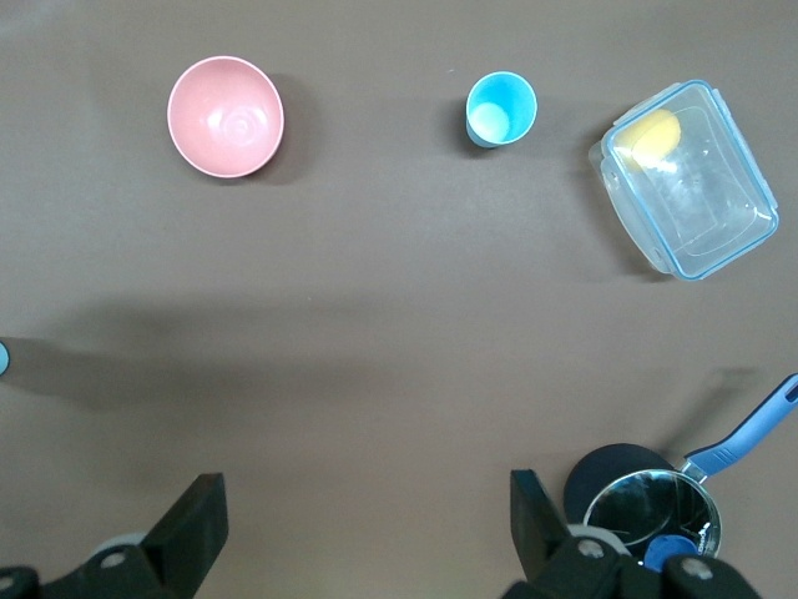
With the gripper opened to 4.5 cm, will the cup at pixel column 503, row 102 fit between the fingers? Yes or no?

No

Estimate the distance from the camera to the cup at pixel column 503, row 102. Answer in centimetres. A rough figure will do. Just the number.

58

